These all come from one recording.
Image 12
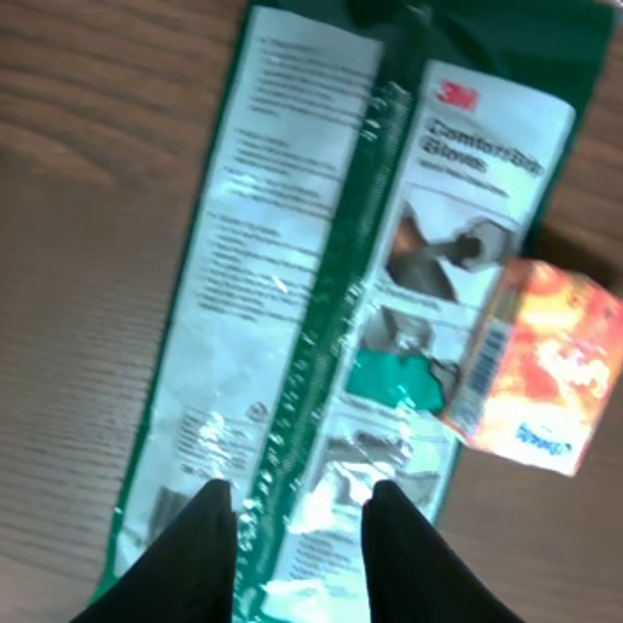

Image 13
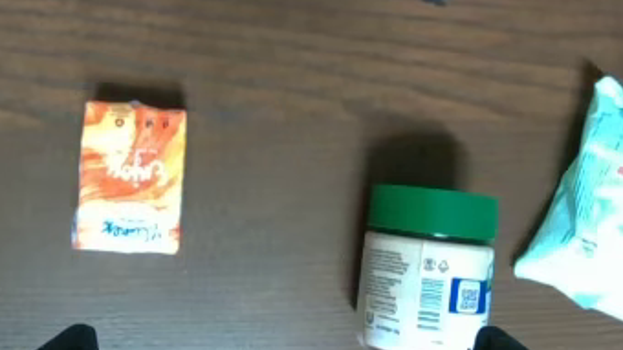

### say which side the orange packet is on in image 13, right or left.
left

